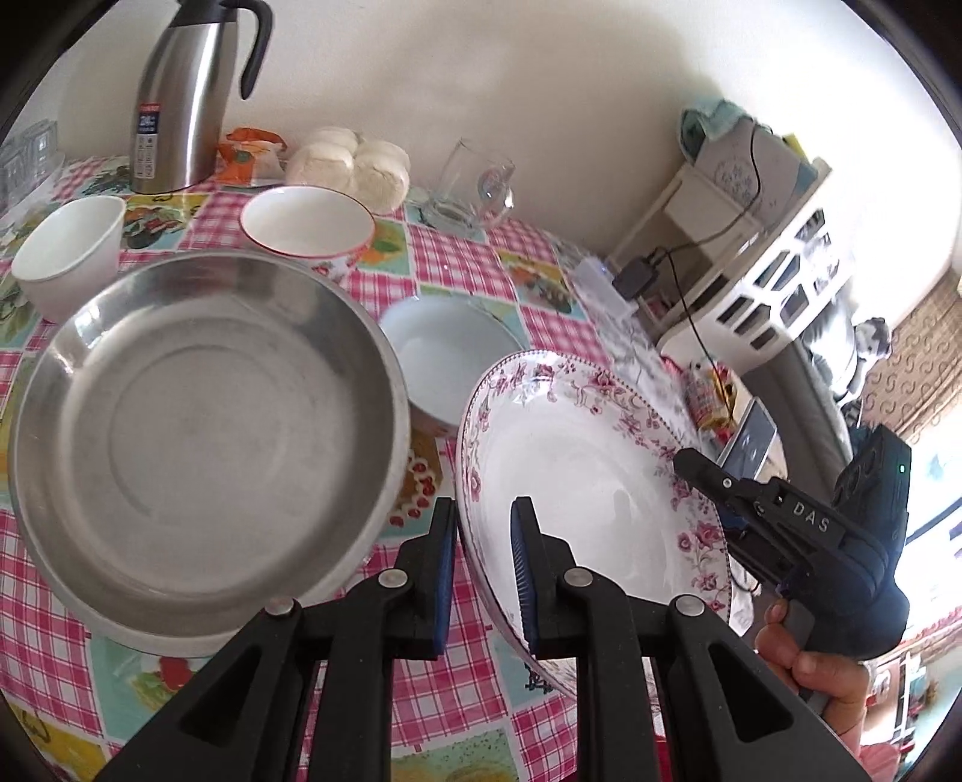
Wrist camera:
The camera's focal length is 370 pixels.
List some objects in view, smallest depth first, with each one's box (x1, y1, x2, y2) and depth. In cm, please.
- white bowl: [380, 296, 522, 437]; 27.3 cm
- white bowl: [240, 185, 375, 262]; 27.5 cm
- orange plastic packet: [215, 128, 287, 188]; 28.3 cm
- white bread bun: [285, 141, 355, 192]; 30.4 cm
- white bread bun: [305, 126, 359, 155]; 33.3 cm
- white bread bun: [350, 152, 410, 214]; 34.4 cm
- white bread bun: [355, 139, 411, 174]; 34.6 cm
- clear glass mug: [425, 138, 515, 236]; 39.6 cm

